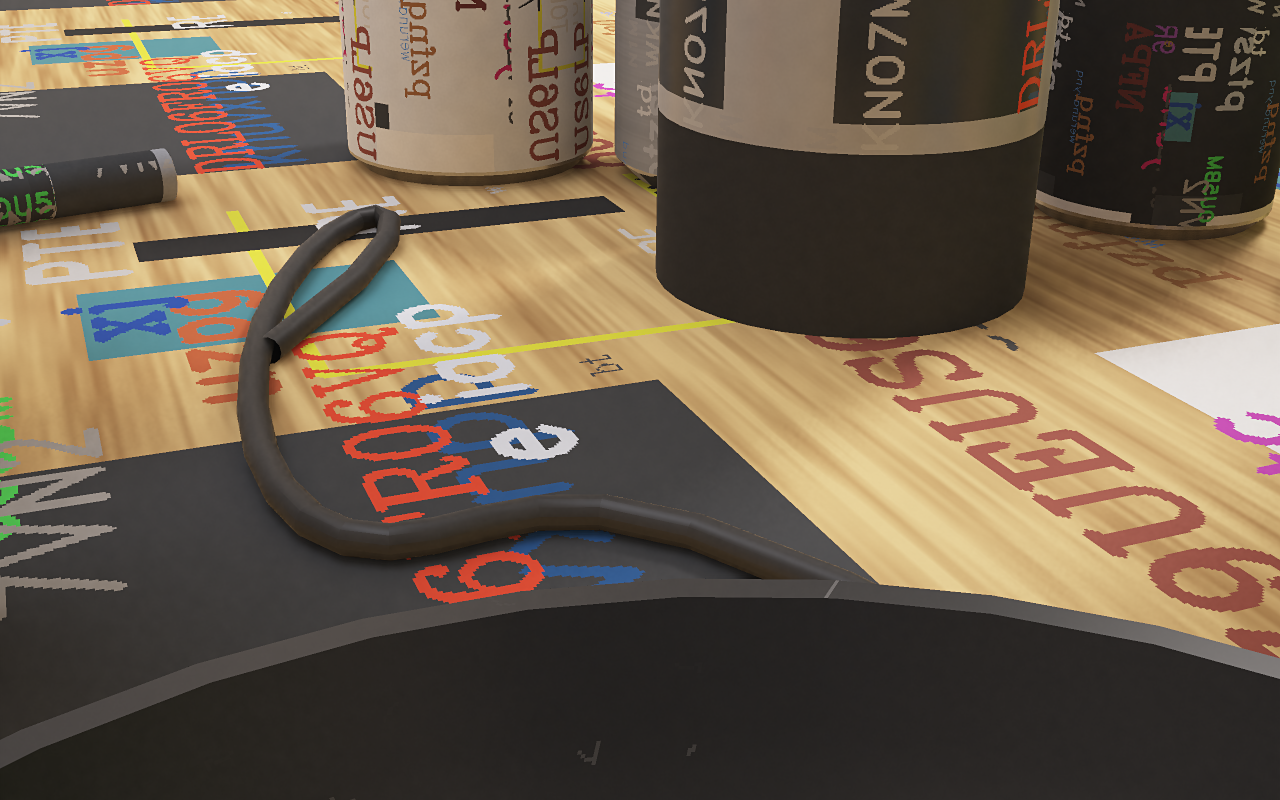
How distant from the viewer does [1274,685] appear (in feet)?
0.37

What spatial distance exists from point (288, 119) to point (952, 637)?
1.383ft

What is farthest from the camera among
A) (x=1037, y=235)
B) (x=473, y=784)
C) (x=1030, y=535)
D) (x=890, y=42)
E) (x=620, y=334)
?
(x=1037, y=235)

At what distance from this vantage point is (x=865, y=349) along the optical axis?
31.4cm

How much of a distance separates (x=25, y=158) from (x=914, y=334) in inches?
11.14

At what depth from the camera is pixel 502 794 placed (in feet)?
0.40

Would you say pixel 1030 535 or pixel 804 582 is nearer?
pixel 804 582

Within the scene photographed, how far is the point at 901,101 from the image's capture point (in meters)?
0.30

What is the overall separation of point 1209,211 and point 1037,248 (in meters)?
0.04

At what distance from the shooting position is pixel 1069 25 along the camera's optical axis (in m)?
0.38

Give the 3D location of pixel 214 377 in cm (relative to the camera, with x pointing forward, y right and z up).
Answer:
(29.5, -8.4, 0.4)

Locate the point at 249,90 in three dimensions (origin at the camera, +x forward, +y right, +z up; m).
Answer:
(0.543, -0.142, 0.113)

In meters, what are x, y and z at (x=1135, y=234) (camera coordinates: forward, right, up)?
(0.388, 0.129, 0.043)

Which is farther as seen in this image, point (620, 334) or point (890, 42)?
point (620, 334)

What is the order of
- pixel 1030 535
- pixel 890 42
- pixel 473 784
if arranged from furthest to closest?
pixel 890 42, pixel 1030 535, pixel 473 784

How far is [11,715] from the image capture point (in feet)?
0.63

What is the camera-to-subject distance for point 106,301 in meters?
0.34

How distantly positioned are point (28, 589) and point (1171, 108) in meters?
0.29

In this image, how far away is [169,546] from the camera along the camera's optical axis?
0.23 m

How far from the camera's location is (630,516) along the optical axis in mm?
234

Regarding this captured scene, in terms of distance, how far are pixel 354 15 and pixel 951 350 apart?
204mm

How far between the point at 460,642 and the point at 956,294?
222mm
